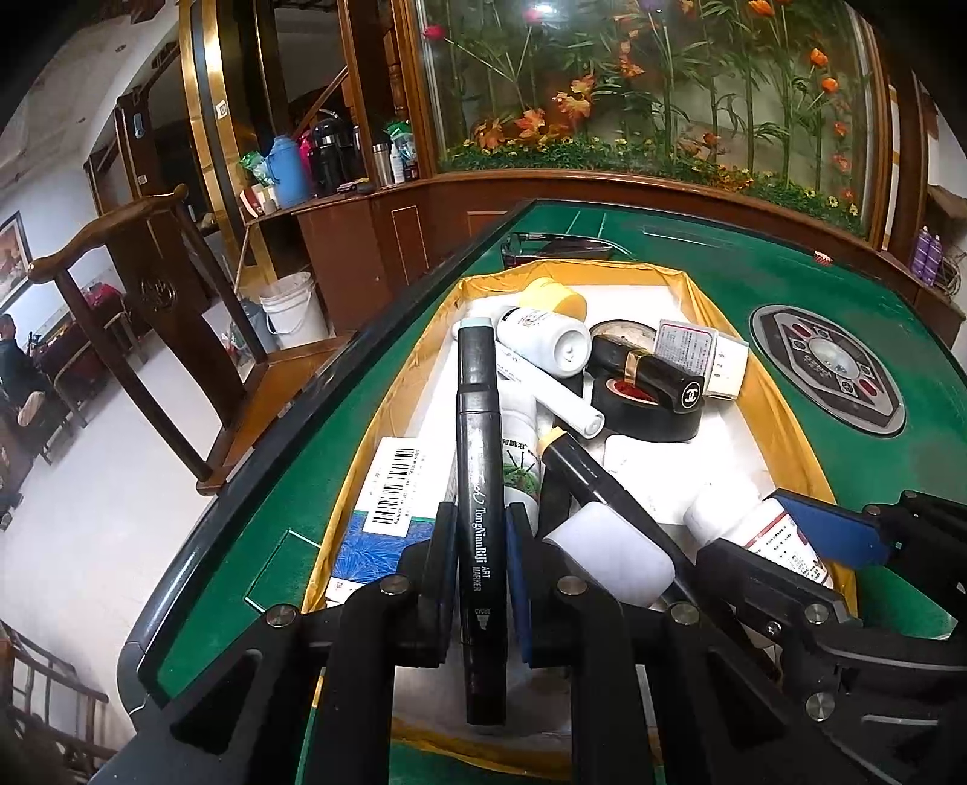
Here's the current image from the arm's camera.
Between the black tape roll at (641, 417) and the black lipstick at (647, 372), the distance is 22 millimeters.
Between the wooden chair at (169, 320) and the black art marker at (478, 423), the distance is 679 millimeters.
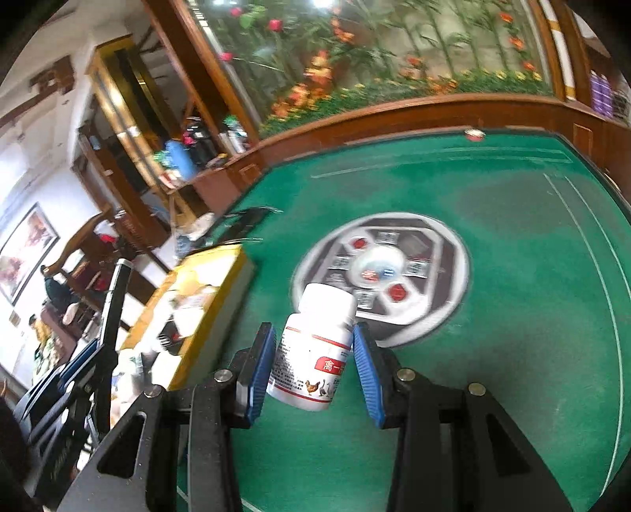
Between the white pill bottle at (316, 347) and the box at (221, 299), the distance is 192 millimeters.
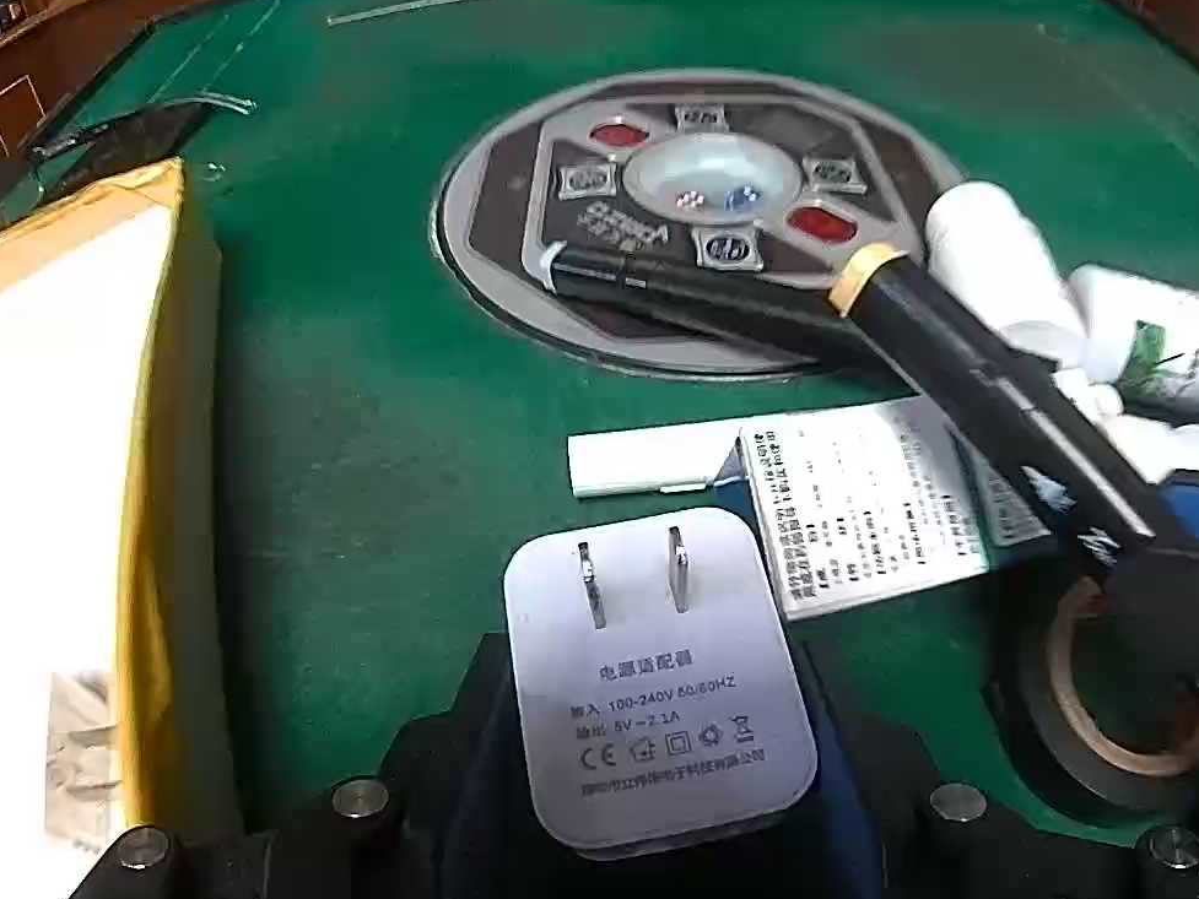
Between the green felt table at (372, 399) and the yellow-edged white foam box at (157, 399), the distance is 64 millimeters.
